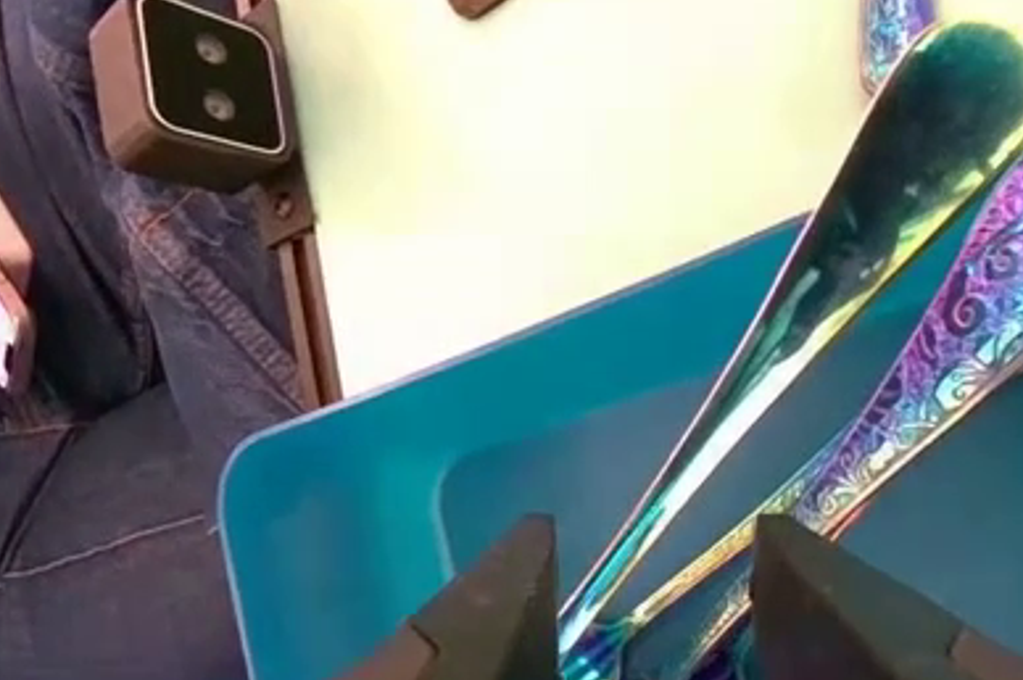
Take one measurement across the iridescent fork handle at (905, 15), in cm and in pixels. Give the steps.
Actual span ≈ 1.5 cm
Opposite edges: (863, 15), (934, 15)
Span in the image = 934 - 863 = 71 px
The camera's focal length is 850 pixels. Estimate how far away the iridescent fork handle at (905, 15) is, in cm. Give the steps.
Depth = focal length · actual span / span in the image = 850 · 1.5 / 71 = 18.0 cm
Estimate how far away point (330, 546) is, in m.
0.221
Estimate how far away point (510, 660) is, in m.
0.066
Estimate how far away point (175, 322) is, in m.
0.328
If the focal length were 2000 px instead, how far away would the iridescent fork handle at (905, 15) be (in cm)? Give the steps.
Depth = focal length · actual span / span in the image = 2000 · 1.5 / 71 = 42.3 cm
